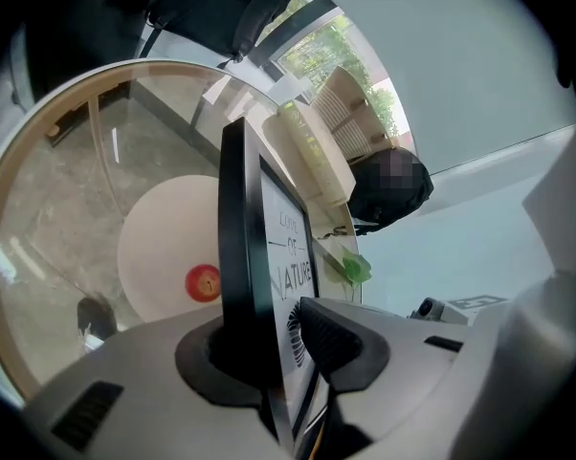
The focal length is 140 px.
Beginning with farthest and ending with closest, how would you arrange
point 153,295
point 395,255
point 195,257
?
point 395,255
point 195,257
point 153,295

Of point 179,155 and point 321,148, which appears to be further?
point 179,155

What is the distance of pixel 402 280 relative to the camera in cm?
122.5

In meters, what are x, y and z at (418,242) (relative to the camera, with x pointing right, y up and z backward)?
(0.854, -0.083, -0.769)

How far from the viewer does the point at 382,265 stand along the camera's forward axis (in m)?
1.120

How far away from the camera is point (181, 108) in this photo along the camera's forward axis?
1.275 feet

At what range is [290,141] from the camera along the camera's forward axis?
264 millimetres

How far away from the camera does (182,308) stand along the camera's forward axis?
0.258 metres

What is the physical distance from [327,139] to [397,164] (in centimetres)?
36.2

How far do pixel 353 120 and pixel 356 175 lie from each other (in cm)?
21.3

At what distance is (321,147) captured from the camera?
25.4cm

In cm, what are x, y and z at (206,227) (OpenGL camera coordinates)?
(-21.9, 0.7, -35.7)

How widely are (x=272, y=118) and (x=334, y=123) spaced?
29.3 centimetres

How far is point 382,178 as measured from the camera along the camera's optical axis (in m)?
0.469

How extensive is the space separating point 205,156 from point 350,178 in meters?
0.645

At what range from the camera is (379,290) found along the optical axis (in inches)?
55.44

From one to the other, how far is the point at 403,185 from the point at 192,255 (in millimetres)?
683

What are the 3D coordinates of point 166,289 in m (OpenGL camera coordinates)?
(-0.264, -0.131, -0.248)

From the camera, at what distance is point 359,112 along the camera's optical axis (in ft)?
1.264

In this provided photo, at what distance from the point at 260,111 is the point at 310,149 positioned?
139mm

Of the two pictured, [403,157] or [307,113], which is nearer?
[307,113]

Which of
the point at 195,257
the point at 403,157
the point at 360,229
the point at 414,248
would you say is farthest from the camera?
the point at 414,248

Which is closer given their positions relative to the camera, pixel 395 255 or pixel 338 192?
pixel 338 192
